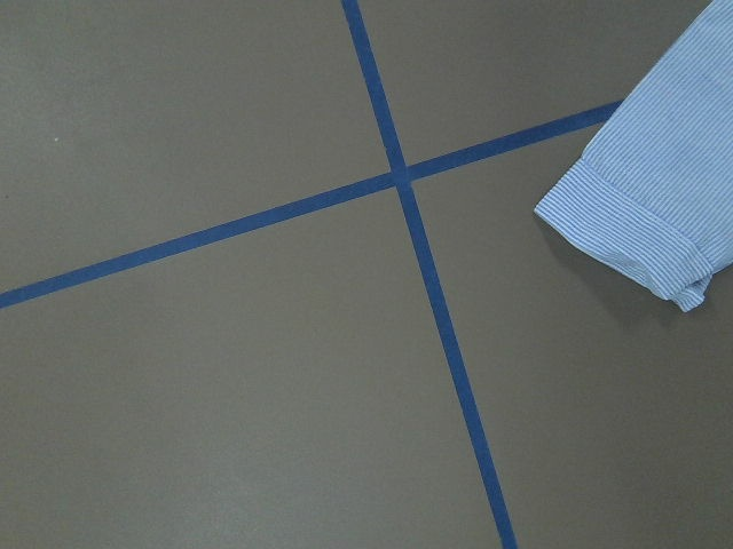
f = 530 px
As far as I can tell, pixel [433, 58] is 0.343 metres from the camera.
Pixel [645, 478] is at a depth of 0.351 metres.
The range from the camera to pixel [361, 245] is 0.356 metres.
The real-world distance between pixel [168, 407] and pixel [191, 435] is approximately 0.025 metres.
The camera is separated from pixel [191, 435] by 0.374 metres.
Pixel [168, 407] lies at roughly 0.374 metres from the camera.
